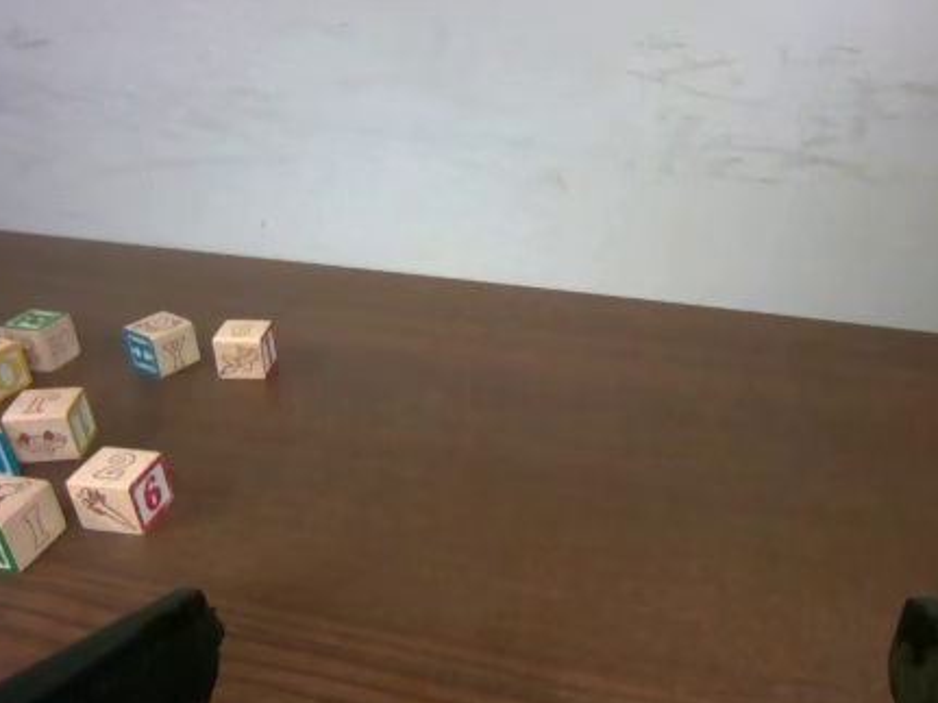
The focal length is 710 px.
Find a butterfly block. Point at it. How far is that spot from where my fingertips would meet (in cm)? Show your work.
Where the fingertips would meet: pixel (549, 629), depth: about 9.5 cm
Butterfly block: pixel (46, 423), depth: about 37.0 cm
Ahead = object depth - fingertip depth = 37.0 - 9.5 = 27.5 cm
Right of the fingertips: about -26.7 cm
Down from the fingertips: about -0.7 cm
Total distance = sqrt(ahead^2 + right^2 + down^2) = sqrt(27.5^2 + (-26.7)^2 + (-0.7)^2) = 38.3 cm
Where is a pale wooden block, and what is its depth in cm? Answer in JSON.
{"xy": [3, 523], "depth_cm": 30.1}
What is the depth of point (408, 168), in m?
0.601
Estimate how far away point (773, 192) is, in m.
0.562
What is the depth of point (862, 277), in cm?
58.4
